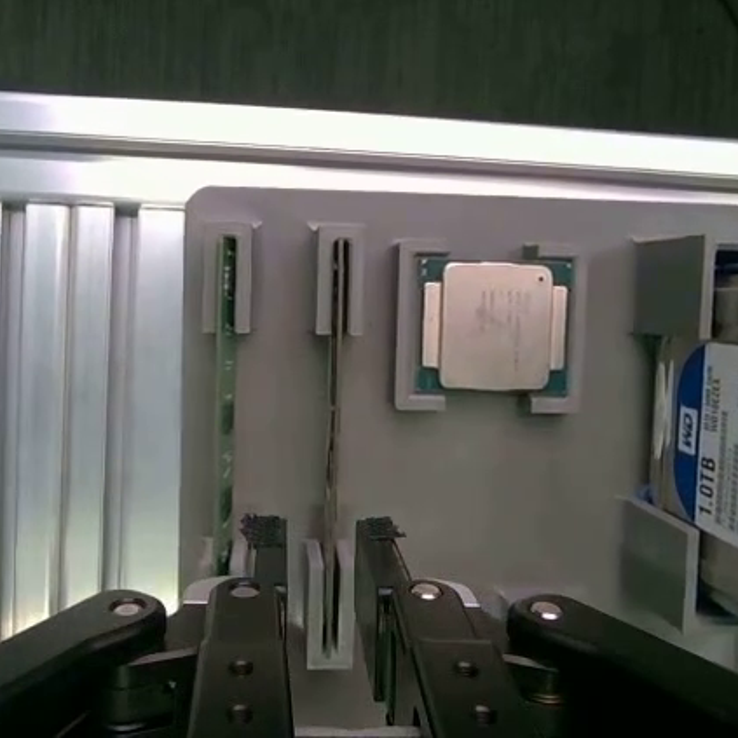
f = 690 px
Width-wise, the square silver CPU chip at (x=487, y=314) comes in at 4.4 cm.
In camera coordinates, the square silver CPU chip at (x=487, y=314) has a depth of 22.9 cm.
